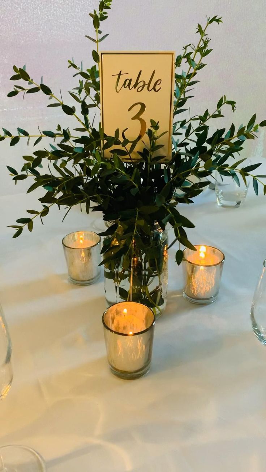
What is the real-world size of the glass rim at (127, 333) at its longest? I make the glass rim at (127, 333) about 6.6 cm.
What's the overall length of the gold table number card? About 14.3 cm.
Would you mind estimating how wide the glass vase at (140, 273) is? Best guess: 11.4 cm.
If I'm looking through this camera, how far away is the gold table number card? About 75.3 cm.
Give me the direct distance from the glass vase at (140, 273) to the gold table number card at (137, 96). ~24.4 cm
For my lab report, what is the width of the gold table number card? Approximately 9.6 cm.
